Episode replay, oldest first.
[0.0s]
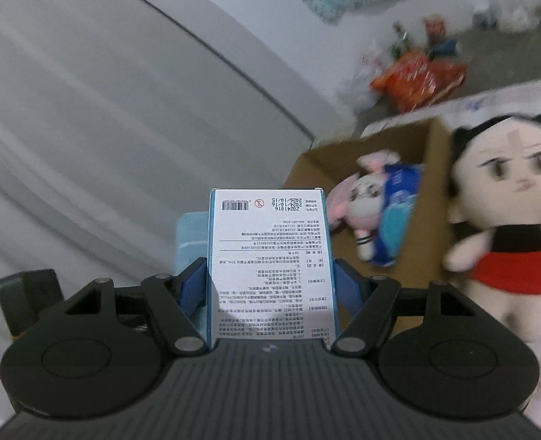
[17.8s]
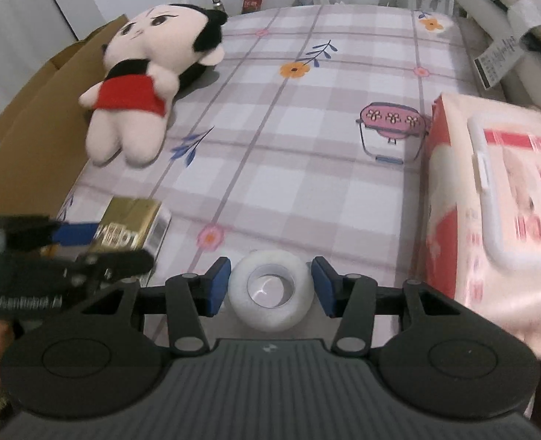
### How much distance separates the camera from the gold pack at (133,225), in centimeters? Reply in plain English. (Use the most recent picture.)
18.0 centimetres, roughly.

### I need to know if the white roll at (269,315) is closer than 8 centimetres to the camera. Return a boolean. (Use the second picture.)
False

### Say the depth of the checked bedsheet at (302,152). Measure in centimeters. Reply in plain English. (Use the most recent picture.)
The depth is 21.6 centimetres.

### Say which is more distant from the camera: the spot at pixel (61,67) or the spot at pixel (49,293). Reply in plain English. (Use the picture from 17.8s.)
It's the spot at pixel (61,67).

